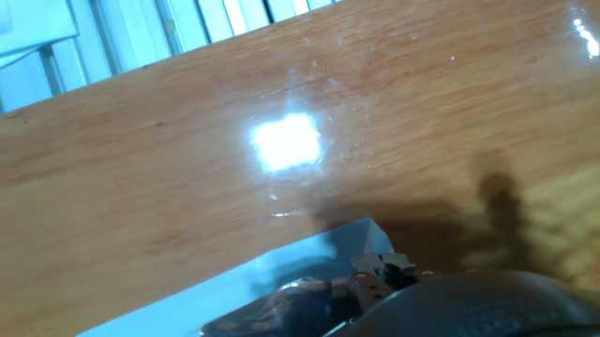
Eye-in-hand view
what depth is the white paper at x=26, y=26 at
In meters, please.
0.297 metres

